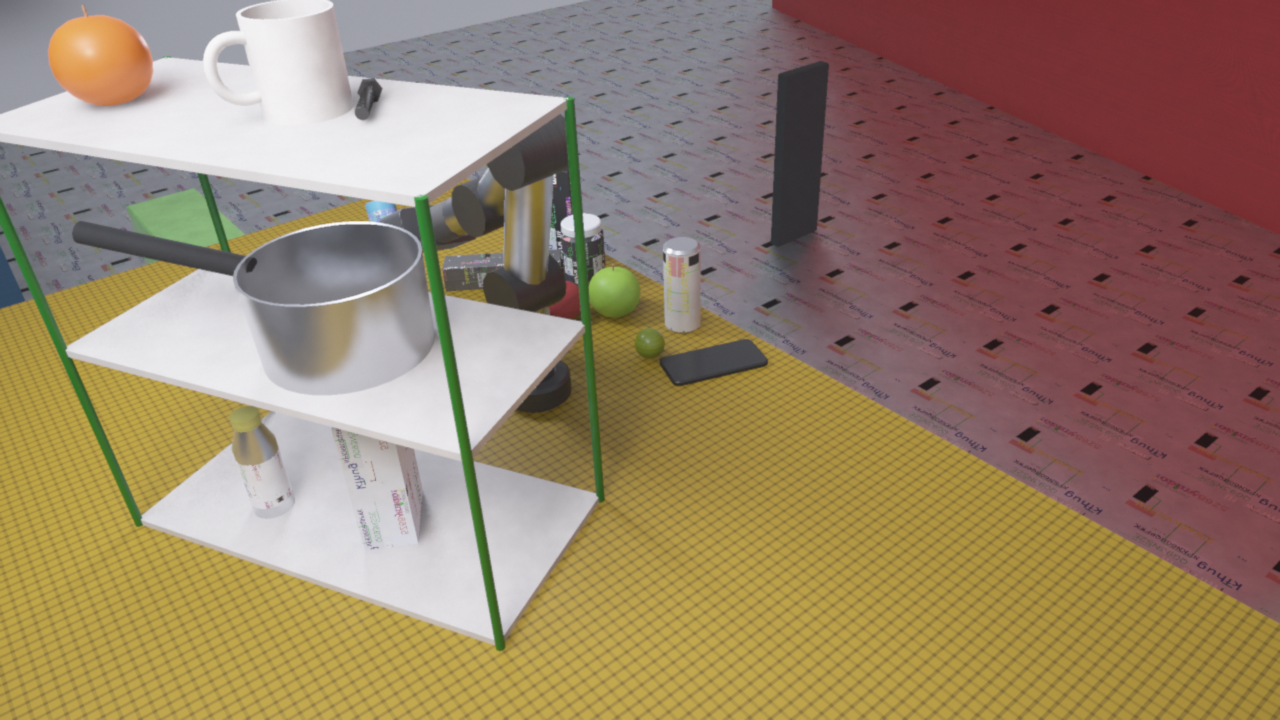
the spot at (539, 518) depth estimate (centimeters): 103.9
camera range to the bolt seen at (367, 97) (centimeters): 79.4
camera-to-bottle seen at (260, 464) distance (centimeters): 101.5
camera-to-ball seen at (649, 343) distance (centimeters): 128.9
